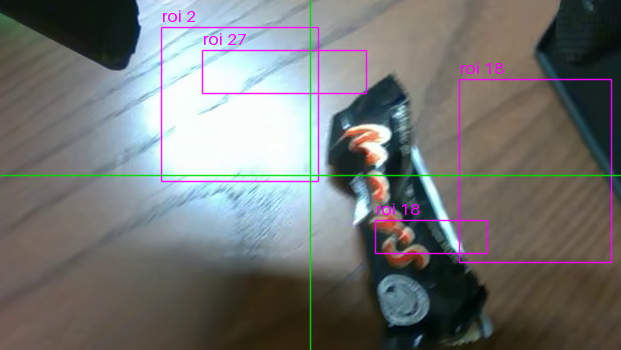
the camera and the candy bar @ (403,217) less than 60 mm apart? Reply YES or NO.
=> NO
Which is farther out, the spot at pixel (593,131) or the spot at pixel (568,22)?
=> the spot at pixel (593,131)
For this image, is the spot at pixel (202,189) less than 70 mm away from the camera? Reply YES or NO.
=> NO
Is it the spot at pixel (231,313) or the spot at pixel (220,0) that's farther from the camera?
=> the spot at pixel (220,0)
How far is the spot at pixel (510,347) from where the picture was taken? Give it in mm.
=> 129 mm
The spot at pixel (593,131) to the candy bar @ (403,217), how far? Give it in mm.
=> 99 mm
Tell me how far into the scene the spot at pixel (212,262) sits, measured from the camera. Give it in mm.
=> 141 mm
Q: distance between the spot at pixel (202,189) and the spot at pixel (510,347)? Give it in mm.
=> 113 mm
